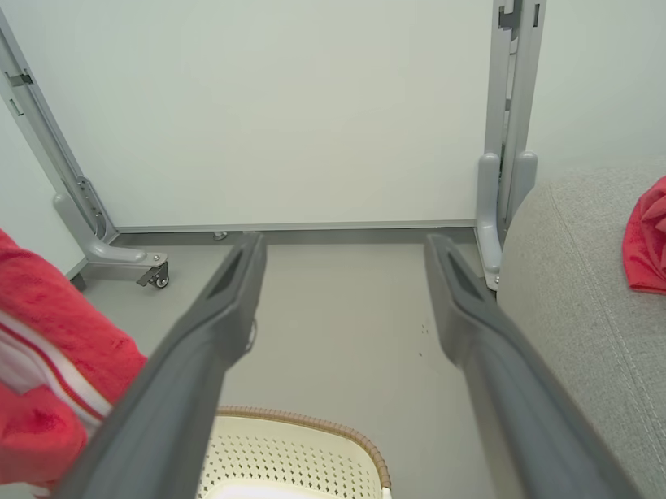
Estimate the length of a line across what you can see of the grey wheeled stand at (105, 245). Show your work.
Actual span ≈ 29.8 cm
Edges: (63, 219), (168, 283)
Span in the image = √((168 − 63)² + (283 − 219)²) = 123 px
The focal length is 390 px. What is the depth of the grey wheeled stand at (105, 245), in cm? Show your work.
Distance from the camera = focal length × actual span ÷ span in the image = 390 × 29.8 ÷ 123 = 94.5 cm
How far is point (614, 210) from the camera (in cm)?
42.1
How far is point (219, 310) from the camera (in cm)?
8.4
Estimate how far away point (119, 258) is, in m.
0.999
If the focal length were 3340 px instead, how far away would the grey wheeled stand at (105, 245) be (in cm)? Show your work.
Distance from the camera = focal length × actual span ÷ span in the image = 3340 × 29.8 ÷ 123 = 809.2 cm
